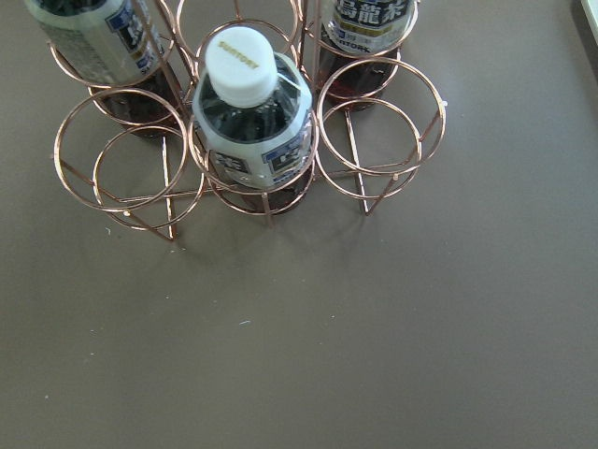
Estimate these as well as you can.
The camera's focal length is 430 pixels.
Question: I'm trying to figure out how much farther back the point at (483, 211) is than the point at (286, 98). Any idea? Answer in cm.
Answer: 18.7

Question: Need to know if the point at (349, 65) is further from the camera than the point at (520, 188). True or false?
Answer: False

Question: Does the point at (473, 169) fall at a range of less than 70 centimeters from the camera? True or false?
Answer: True

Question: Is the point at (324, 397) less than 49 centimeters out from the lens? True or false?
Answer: True

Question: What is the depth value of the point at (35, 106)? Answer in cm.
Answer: 41.4

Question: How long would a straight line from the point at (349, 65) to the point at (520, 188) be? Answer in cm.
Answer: 21.3

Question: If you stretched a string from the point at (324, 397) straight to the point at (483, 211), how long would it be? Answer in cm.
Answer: 22.0

